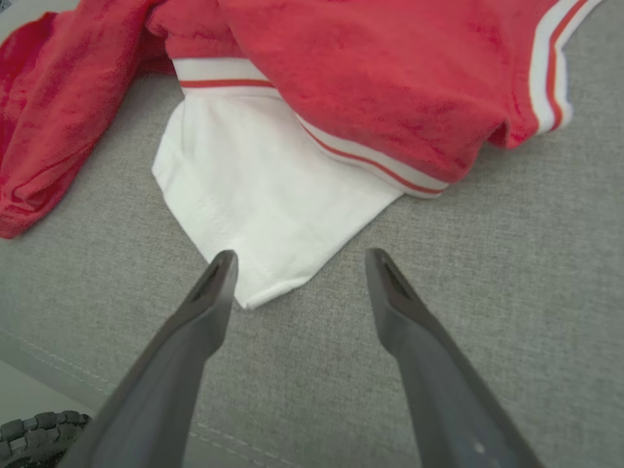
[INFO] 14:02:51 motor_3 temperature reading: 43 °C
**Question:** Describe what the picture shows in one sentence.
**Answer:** Two dark gripper fingers reach over a grey fabric surface where red cloth with white-and-red striped trim lies with a piece of white cloth.

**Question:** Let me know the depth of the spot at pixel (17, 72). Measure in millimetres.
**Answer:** 179 mm

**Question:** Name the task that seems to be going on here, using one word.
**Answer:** Folding

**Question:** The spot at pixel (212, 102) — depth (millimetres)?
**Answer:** 151 mm

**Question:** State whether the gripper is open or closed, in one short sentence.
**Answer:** The gripper is open.

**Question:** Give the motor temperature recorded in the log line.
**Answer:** 43 °C

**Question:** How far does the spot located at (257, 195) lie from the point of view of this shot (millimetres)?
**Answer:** 137 mm

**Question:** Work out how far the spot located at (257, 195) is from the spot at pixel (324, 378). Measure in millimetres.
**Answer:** 77 mm

